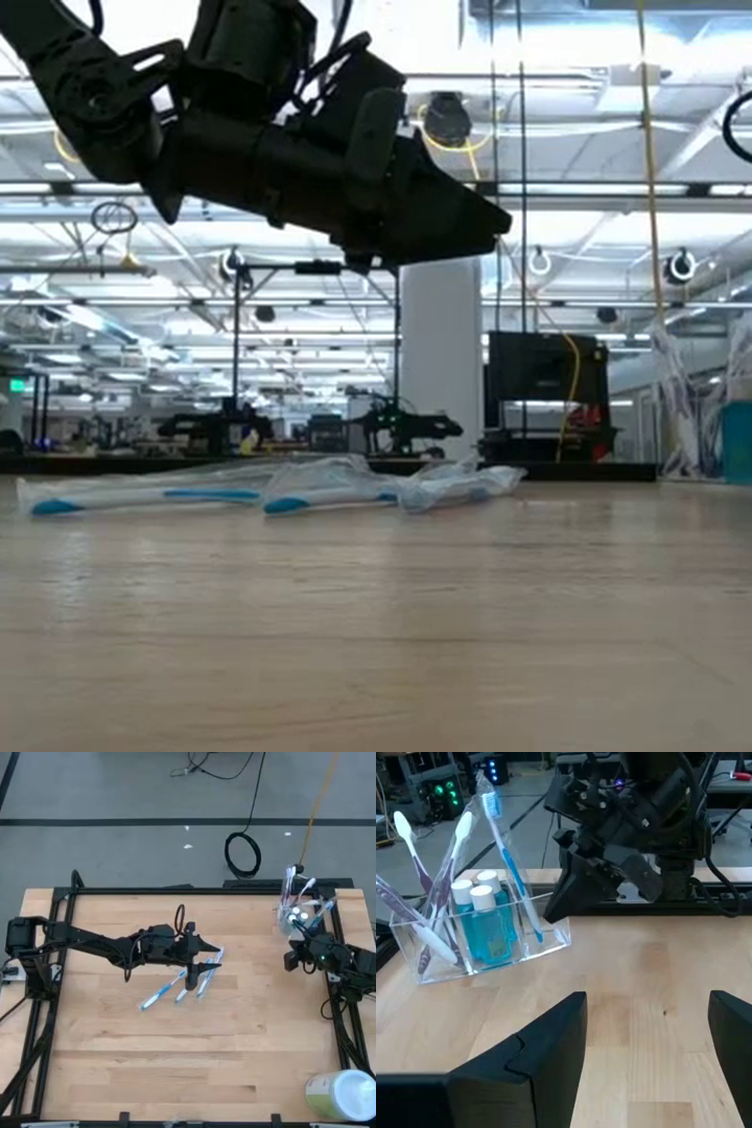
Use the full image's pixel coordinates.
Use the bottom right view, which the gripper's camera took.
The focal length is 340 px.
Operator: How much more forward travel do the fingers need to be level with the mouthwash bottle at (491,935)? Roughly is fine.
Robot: 27 centimeters.
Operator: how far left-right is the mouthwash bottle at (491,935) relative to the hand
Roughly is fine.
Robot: Left by 15 centimeters.
